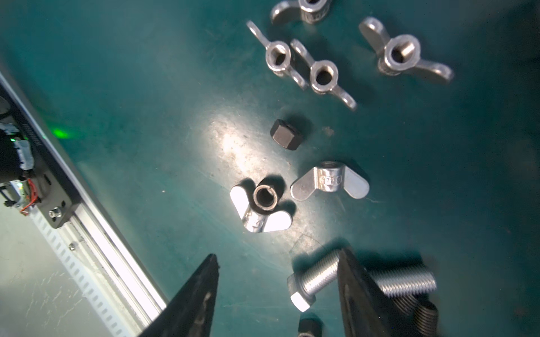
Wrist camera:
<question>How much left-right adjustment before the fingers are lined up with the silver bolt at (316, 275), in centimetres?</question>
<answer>3.6 centimetres to the right</answer>
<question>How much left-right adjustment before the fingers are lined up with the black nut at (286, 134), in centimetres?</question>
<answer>1.1 centimetres to the right</answer>
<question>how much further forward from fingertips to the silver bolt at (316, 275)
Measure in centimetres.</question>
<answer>3.2 centimetres</answer>
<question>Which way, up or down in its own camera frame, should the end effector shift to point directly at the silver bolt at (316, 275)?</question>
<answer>Down</answer>
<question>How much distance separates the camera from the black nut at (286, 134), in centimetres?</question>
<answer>12.8 centimetres</answer>
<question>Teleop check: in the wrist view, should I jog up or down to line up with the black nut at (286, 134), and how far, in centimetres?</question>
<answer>4.6 centimetres up</answer>
